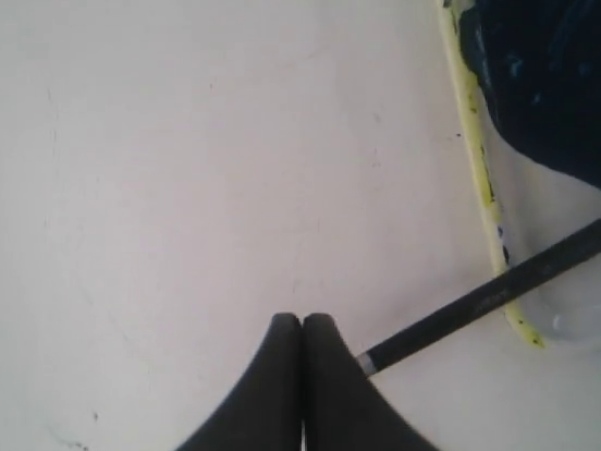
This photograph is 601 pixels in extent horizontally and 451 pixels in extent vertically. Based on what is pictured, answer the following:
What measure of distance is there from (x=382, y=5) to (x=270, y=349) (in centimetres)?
16.8

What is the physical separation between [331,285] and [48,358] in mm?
125

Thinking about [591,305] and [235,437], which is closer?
[235,437]

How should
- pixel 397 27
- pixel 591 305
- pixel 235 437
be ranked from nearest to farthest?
pixel 235 437
pixel 397 27
pixel 591 305

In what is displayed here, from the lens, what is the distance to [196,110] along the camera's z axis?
220mm

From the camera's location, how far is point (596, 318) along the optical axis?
24.0 cm

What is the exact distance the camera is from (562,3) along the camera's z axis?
219 millimetres

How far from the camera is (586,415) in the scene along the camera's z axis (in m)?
0.251

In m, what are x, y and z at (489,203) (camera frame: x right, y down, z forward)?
(0.078, -0.009, 0.222)

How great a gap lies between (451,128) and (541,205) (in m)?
0.052

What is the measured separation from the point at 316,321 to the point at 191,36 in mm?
149

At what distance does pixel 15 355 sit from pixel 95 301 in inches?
1.60

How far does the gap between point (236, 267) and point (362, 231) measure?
2.21 inches

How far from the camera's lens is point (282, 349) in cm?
9.9

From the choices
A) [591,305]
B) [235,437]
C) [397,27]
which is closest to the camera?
[235,437]

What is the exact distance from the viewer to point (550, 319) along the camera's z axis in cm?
23.8

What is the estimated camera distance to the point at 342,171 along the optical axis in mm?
227

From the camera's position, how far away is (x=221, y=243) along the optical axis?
228 millimetres

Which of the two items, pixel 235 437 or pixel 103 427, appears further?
pixel 103 427

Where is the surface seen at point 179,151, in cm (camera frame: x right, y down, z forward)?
(-5.0, -3.1, 22.2)

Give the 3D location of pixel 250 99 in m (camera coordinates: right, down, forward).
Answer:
(-0.021, -0.052, 0.220)

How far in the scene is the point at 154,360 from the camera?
0.234 metres

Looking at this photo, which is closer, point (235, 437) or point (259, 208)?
point (235, 437)
